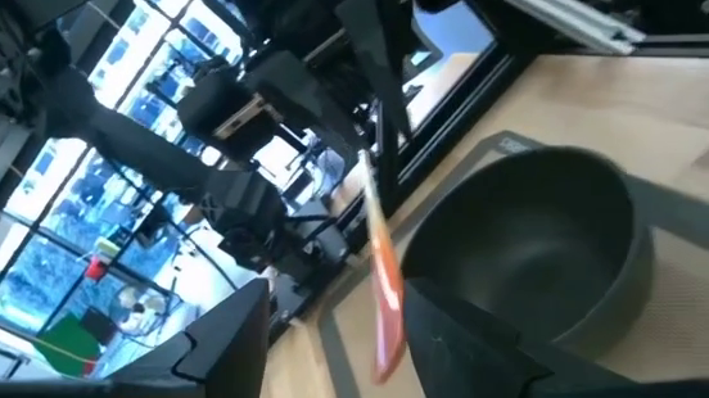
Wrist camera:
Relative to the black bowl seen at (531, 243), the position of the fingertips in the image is lower.
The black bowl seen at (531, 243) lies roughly 0.241 m from the fingertips.
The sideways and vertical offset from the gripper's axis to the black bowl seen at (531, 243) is 0.153 m right and 0.056 m down.
